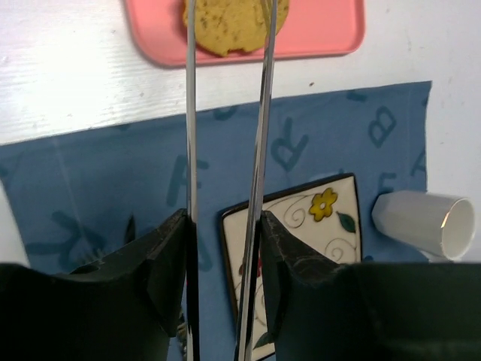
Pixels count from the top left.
I need to line up with the flowered plate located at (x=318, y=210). How far sideways? [meters]
Answer: right: 0.117 meters
Is the flowered plate beyond where the jaws end up after a 0.29 meters advance along their pointing direction?
Answer: no
Should the end effector go left or right so it's aligned with the pink tray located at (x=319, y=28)?
Answer: right
The gripper tips — how far from the bread? [meters]
Answer: about 0.225 meters
Would a 0.2 meters advance of the TCP along its approach vector fall short of the pink tray?
Answer: yes
